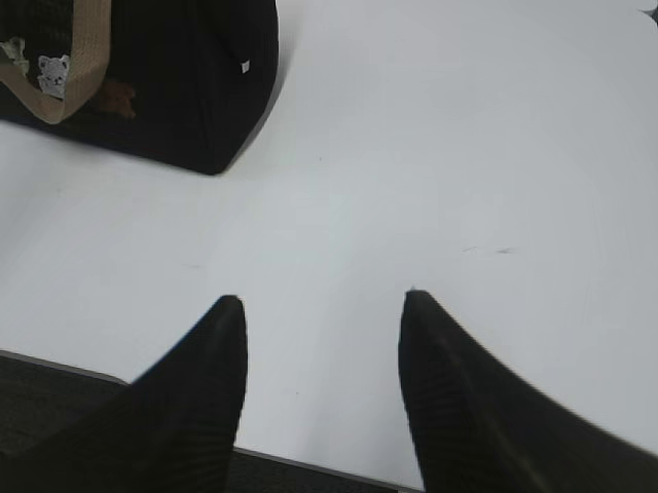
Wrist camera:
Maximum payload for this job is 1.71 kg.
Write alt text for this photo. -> Two dark gripper fingers over a white tabletop, with a black bag with a tan strap and bear designs at the upper left.
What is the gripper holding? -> The gripper isn't holding anything; its jaws are open above a bare white surface.
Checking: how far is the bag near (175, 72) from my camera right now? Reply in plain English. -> Roughly 35.7 cm.
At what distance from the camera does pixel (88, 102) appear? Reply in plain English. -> I'd say 39.3 cm.
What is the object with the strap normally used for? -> It looks like a bag, which is normally used for carrying things.
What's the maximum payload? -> 1.71 kg
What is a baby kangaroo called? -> A joey
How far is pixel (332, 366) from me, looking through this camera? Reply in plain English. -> It's about 33.8 cm away.
